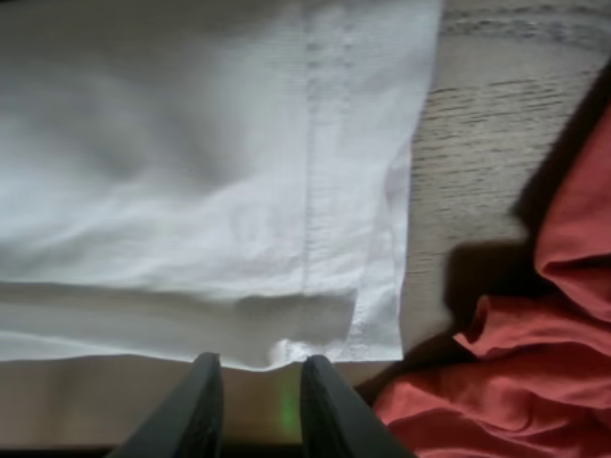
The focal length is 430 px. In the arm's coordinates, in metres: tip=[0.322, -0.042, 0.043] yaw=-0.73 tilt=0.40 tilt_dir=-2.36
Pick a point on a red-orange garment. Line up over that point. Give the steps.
Red-orange garment: pixel (573, 390)
Where the gripper would land: (265, 216)
Error right in the image ≈ 0.120 m
Error up in the image ≈ -0.074 m
Image right, in the arm's axes = (cos(yaw), sin(yaw)) = (cos(-0.73), sin(-0.73)) = (0.745, -0.667)
Image up, in the arm's axes = (-sin(yaw), cos(yaw)) = (0.667, 0.745)
Move = error right × image right + error up × image up = 0.120 × (0.745, -0.667) + (-0.074) × (0.667, 0.745) = (0.040, -0.135) m
Target = tip + move = (0.322, -0.042) + (0.040, -0.135) = (0.362, -0.177) m
Length of the move = √(0.040² + (-0.135)²) = 0.141 m
Lined up before moving (within 0.02 m)? 0.141 ≥ 0.02, so no
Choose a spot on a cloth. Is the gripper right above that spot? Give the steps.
Cloth: pixel (124, 141)
Where the gripper would land: (265, 216)
Error right in the image ≈ -0.037 m
Error up in the image ≈ 0.026 m
Image right, in the arm's axes = (cos(yaw), sin(yaw)) = (cos(-0.73), sin(-0.73)) = (0.745, -0.667)
Image up, in the arm's axes = (-sin(yaw), cos(yaw)) = (0.667, 0.745)
Move = error right × image right + error up × image up = -0.037 × (0.745, -0.667) + 0.026 × (0.667, 0.745) = (-0.010, 0.044) m
Target = tip + move = (0.322, -0.042) + (-0.010, 0.044) = (0.312, 0.002) m
Length of the move = √((-0.010)² + 0.044²) = 0.045 m
Lined up (within 0.02 m)? 0.045 ≥ 0.02, so no
